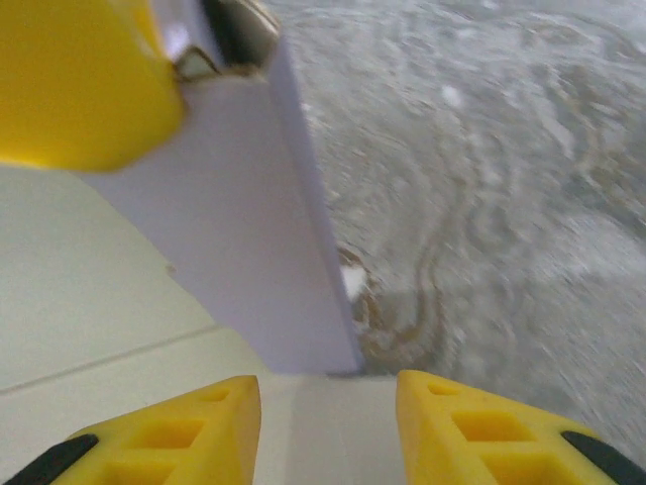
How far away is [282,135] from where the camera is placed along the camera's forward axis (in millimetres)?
62

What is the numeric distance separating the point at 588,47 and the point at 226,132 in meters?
0.355

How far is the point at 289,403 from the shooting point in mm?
160

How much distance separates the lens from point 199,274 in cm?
9.7

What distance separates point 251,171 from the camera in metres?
0.067

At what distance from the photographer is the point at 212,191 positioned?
2.80 inches

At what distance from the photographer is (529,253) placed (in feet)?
0.616

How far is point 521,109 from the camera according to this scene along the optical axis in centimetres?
26.5

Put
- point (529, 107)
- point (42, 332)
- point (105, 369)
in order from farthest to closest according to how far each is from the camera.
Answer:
1. point (529, 107)
2. point (42, 332)
3. point (105, 369)

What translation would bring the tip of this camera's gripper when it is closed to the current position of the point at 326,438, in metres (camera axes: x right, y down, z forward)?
(0.000, 0.038, 0.055)

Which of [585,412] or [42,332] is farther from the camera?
[42,332]

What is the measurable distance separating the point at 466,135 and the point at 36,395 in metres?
0.278

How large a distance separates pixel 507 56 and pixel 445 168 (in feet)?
0.500

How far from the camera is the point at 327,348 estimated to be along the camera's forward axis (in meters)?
0.141

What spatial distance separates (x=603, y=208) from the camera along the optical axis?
0.648 ft

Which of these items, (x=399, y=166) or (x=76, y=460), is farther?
(x=399, y=166)

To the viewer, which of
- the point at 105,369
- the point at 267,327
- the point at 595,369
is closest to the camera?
the point at 267,327

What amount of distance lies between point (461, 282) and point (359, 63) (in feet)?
0.826

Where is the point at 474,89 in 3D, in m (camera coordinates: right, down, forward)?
(0.113, -0.115, 0.293)

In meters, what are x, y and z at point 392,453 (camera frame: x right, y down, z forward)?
(0.024, 0.076, 0.141)

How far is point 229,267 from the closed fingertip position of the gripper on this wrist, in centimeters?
3.8

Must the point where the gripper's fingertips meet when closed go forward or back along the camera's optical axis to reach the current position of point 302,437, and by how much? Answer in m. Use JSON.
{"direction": "forward", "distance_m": 0.057}

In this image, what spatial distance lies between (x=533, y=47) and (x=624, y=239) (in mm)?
210

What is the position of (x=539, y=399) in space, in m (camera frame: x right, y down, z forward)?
(0.079, 0.058, 0.144)

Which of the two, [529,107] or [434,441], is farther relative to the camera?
[529,107]

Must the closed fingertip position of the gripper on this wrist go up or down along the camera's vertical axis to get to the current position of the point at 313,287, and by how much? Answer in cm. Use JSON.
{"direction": "up", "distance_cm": 2.4}

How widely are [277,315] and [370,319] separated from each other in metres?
0.071
